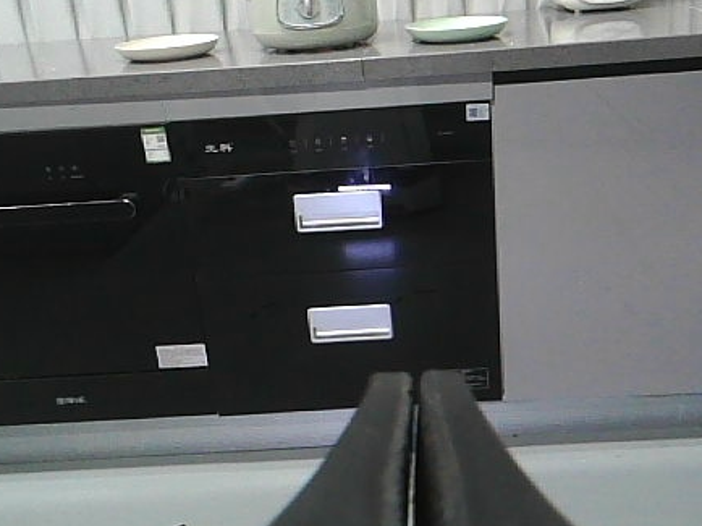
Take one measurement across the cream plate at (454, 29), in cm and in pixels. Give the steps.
Physical span ≈ 17.5 cm
Edges: (408, 31), (503, 27)
Span in pixels = √((503 − 408)² + (31 − 27)²) = 95 px
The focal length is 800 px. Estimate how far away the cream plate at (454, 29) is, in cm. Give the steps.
Distance = focal length × physical span / span in pixels = 800 × 17.5 / 95 = 147.4 cm
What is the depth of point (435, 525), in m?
0.089
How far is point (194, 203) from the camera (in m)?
1.498
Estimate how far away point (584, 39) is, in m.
1.393
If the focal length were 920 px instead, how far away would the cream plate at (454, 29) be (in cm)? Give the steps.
Distance = focal length × physical span / span in pixels = 920 × 17.5 / 95 = 169.5 cm
